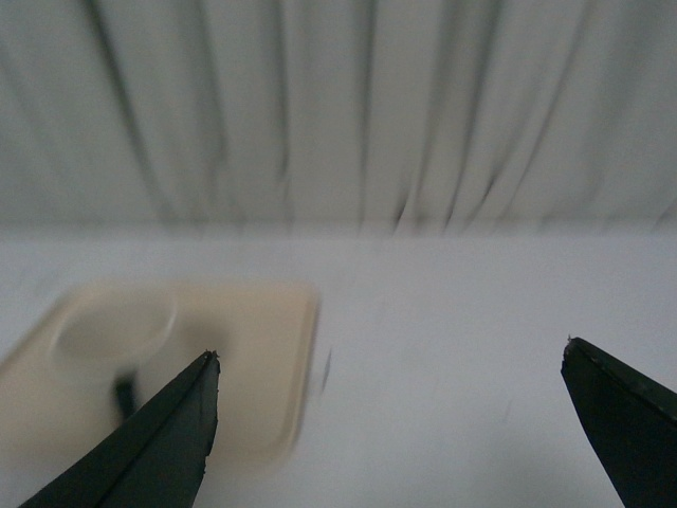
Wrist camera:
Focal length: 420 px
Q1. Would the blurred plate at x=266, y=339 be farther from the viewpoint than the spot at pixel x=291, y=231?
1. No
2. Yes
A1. 1

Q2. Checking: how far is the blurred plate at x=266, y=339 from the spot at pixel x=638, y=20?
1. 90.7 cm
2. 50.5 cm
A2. 2

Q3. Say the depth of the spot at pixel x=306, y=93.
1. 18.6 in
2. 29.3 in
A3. 1

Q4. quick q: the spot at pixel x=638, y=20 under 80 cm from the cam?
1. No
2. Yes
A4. 2

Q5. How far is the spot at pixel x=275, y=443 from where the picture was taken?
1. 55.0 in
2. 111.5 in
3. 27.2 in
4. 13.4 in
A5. 4

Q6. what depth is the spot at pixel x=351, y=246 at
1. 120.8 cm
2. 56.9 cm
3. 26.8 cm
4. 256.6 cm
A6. 2

